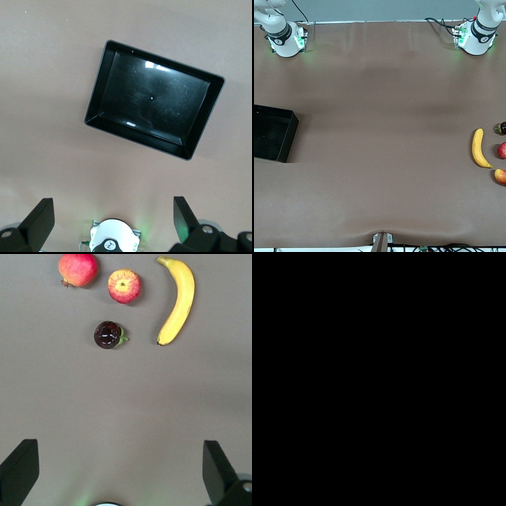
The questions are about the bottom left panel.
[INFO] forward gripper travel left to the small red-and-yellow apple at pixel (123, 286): 41.9 centimeters
